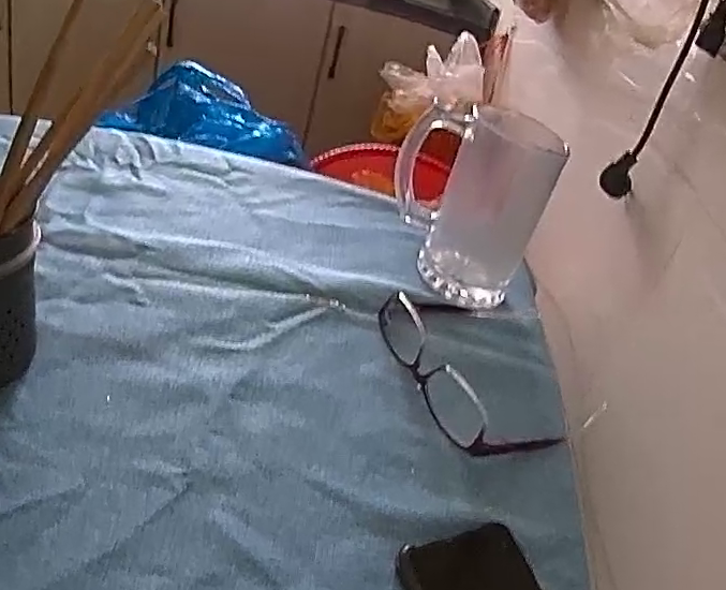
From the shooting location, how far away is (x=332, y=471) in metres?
0.355

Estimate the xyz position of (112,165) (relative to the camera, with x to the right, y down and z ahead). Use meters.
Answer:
(-0.214, -0.123, 0.556)

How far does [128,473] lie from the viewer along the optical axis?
1.014 ft

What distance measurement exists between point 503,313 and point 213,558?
1.120 ft

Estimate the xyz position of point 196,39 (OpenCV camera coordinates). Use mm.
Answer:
(-331, -598, 1401)

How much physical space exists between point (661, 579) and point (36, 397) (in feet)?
1.576

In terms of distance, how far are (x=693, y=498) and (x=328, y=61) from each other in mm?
1224

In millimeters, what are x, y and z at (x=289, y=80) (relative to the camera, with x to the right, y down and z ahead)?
(-141, -497, 1468)

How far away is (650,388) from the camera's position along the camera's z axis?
578 millimetres

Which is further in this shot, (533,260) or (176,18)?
(176,18)

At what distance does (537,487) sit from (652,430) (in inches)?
8.51

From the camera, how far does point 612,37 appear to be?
0.791 metres

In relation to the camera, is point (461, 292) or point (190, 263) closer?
point (190, 263)

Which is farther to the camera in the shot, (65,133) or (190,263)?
(190,263)

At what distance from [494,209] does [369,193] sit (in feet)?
0.557

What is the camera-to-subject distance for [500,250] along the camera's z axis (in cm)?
52.3

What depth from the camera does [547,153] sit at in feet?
1.550

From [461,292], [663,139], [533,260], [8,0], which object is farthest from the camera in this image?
[8,0]

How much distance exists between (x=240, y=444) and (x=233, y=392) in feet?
0.131

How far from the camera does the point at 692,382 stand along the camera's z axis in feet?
1.703

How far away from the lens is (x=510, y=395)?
46.4cm

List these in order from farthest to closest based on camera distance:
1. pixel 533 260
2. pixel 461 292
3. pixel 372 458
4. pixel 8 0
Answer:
pixel 8 0 → pixel 533 260 → pixel 461 292 → pixel 372 458

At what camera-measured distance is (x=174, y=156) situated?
1.956ft
